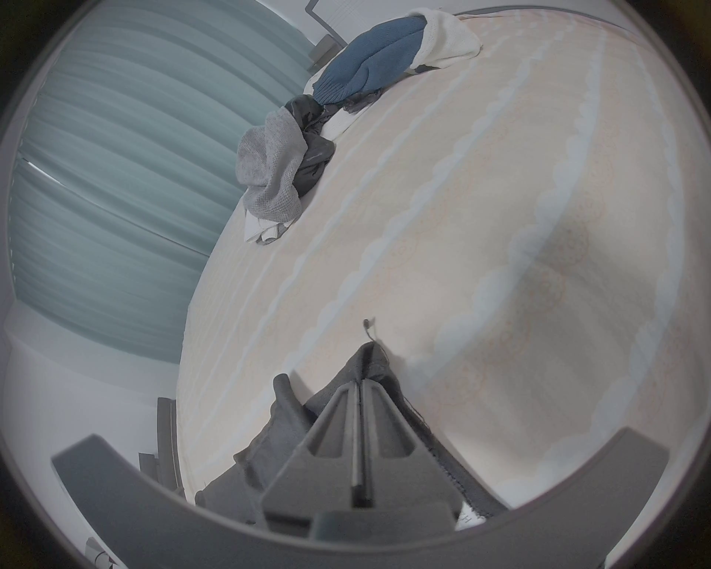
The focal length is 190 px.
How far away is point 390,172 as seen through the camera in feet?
0.522

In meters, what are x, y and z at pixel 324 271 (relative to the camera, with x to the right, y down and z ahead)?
(-0.028, -0.012, 0.172)

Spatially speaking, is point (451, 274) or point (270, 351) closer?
point (451, 274)

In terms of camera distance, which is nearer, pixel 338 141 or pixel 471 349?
pixel 471 349

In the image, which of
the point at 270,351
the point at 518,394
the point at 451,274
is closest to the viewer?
the point at 518,394

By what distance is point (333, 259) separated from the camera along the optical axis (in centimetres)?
16.9

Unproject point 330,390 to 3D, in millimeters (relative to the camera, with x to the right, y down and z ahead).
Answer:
(-15, 67, 113)

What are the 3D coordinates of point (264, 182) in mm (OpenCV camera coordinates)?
(-124, -140, 231)

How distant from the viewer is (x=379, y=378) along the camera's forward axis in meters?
0.096

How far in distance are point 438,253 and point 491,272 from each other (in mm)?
32

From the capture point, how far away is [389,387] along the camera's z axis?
9.7 cm

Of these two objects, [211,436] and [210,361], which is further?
[210,361]

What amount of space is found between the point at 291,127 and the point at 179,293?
1861mm

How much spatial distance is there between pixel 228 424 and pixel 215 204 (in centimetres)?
143.6

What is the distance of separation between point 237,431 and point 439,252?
0.998ft

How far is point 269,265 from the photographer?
0.860 ft

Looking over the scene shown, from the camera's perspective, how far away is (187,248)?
117.9cm

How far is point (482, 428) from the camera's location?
6.3 cm

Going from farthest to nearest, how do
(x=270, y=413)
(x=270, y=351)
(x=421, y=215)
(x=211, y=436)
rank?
(x=211, y=436), (x=270, y=351), (x=270, y=413), (x=421, y=215)

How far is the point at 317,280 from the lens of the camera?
174mm

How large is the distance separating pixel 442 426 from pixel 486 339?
4.7 centimetres

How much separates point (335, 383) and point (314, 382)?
32mm

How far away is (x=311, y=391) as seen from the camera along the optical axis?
133mm
